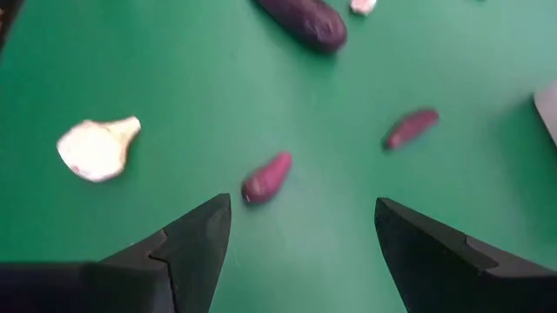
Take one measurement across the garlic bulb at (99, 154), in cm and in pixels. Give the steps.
Real span ≈ 4.5 cm
Opposite edges: (97, 122), (102, 181)
Span in the image = √((102 − 97)² + (181 − 122)²) = 59 px
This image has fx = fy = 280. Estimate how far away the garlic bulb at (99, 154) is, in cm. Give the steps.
Distance from the camera = focal length × real span / span in the image = 280 × 4.5 / 59 = 21.4 cm
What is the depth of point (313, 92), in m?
0.290
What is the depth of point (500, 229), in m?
0.248
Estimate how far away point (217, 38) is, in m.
0.309
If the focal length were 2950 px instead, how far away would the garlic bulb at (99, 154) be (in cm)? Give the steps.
Distance from the camera = focal length × real span / span in the image = 2950 × 4.5 / 59 = 225.0 cm
